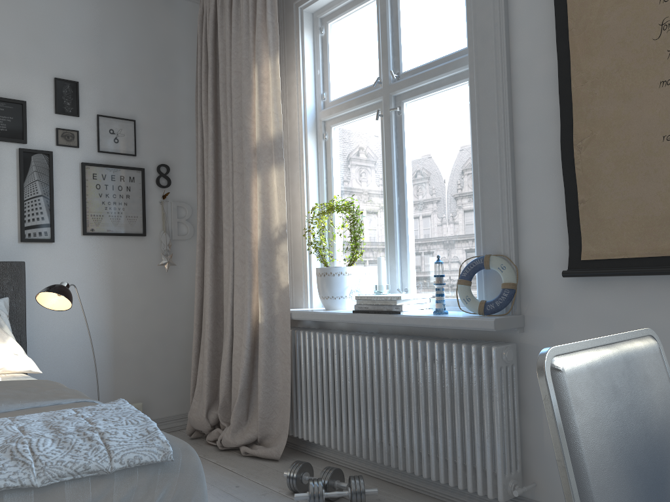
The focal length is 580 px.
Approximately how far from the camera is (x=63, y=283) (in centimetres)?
271

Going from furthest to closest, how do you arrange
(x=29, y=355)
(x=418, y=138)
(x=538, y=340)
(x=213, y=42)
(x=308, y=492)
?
(x=213, y=42)
(x=29, y=355)
(x=418, y=138)
(x=308, y=492)
(x=538, y=340)

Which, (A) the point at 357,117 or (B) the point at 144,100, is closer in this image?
(A) the point at 357,117

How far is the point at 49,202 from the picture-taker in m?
3.18

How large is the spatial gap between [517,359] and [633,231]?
62 centimetres

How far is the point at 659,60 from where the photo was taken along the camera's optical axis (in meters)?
1.71

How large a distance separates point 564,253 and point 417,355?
27.7 inches

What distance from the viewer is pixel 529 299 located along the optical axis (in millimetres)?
2086

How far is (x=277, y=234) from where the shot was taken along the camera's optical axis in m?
2.92

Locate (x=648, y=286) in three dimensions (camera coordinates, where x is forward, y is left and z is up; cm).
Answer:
(178, -96, -8)

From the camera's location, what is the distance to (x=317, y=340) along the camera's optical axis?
2.79m

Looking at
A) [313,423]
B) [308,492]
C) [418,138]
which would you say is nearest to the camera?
[308,492]

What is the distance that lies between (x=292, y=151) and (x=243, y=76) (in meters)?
0.46

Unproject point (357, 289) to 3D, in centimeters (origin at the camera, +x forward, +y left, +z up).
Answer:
(275, -11, -13)

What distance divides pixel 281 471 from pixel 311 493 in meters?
0.58

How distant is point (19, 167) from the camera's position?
309 centimetres

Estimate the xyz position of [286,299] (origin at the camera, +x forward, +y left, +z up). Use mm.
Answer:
(2892, 243, -190)

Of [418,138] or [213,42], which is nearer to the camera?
[418,138]

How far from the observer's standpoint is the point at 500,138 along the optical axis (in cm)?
215

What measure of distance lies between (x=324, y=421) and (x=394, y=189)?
118cm

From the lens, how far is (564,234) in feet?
6.50

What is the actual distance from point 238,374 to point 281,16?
6.49 ft
